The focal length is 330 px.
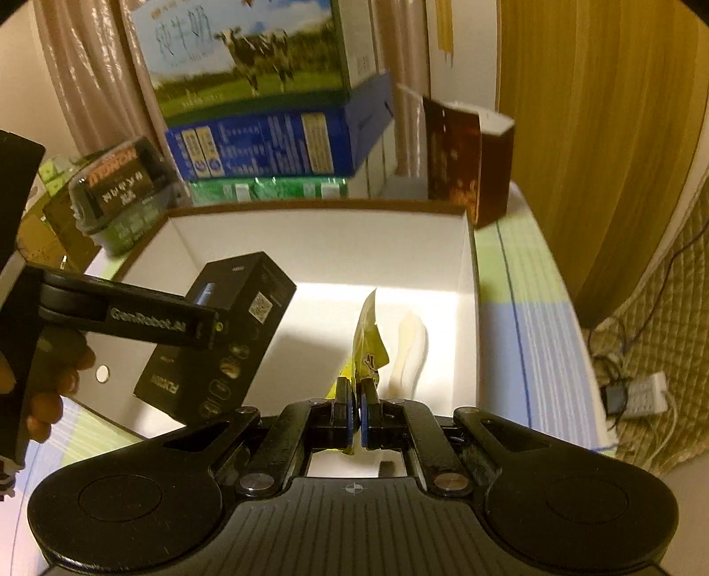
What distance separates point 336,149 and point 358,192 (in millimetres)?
73

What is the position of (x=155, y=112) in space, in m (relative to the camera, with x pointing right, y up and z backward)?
(-0.895, 0.883, -1.121)

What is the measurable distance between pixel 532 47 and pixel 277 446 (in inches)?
22.13

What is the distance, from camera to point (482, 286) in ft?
1.171

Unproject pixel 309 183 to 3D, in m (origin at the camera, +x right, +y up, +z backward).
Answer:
(-0.051, 0.146, -0.374)

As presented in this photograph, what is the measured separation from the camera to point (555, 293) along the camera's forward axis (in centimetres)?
33.6

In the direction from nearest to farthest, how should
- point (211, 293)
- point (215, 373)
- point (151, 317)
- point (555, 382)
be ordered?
point (151, 317) < point (215, 373) < point (211, 293) < point (555, 382)

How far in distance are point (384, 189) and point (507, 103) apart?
24.9cm

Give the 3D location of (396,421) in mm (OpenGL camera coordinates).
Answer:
(13, -34, -93)

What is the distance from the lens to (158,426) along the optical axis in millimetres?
287

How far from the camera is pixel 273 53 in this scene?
9.99 inches

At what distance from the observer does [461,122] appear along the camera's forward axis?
1.045 ft

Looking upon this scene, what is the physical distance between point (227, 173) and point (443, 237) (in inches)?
11.77

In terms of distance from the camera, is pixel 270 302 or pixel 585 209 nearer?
pixel 270 302

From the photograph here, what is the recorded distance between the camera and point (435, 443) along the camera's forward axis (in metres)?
0.070

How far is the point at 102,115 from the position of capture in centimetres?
113.1

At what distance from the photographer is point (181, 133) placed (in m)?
0.364

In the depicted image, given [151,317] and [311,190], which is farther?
[311,190]

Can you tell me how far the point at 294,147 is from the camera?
13.64 inches

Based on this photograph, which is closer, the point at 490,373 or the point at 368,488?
the point at 368,488

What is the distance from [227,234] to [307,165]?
0.123m

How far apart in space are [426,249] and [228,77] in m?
0.290

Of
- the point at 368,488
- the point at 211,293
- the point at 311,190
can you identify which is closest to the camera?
the point at 368,488
